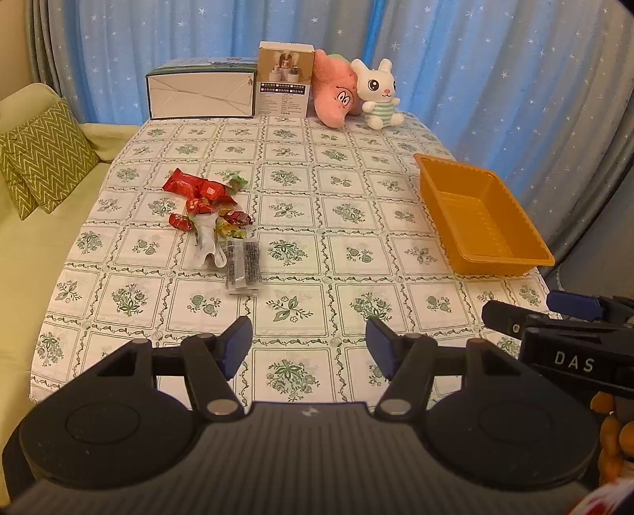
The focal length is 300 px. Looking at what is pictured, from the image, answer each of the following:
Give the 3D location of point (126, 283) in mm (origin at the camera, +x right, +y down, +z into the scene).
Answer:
(-239, 44, 332)

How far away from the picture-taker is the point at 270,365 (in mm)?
297

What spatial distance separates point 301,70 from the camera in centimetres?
62.1

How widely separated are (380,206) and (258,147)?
0.905ft

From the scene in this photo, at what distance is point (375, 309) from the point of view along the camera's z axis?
1.186ft

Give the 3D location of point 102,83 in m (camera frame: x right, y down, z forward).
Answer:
(-0.937, -0.754, 0.933)

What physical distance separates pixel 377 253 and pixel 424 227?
122 millimetres

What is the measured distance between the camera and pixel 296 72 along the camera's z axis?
62.3cm

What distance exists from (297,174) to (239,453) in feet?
1.698

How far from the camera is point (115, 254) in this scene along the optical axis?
0.359m

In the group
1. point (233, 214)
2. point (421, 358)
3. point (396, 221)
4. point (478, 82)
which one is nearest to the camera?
point (421, 358)

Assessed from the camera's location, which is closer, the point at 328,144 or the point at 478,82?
the point at 328,144

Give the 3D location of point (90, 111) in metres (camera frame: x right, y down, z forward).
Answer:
(-1.062, -0.672, 1.032)

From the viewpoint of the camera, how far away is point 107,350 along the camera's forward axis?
268mm

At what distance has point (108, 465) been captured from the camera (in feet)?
0.114

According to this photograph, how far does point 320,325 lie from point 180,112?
62.3cm

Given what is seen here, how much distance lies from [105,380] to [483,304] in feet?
1.495

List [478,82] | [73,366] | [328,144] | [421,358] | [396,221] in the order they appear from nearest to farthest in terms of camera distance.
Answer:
[421,358], [73,366], [396,221], [328,144], [478,82]

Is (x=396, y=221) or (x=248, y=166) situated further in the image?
(x=248, y=166)

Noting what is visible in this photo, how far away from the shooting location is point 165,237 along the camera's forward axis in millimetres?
393

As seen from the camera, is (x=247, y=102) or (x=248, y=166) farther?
(x=247, y=102)

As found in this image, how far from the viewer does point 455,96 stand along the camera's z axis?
2.799 feet

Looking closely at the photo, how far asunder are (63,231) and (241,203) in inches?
32.08
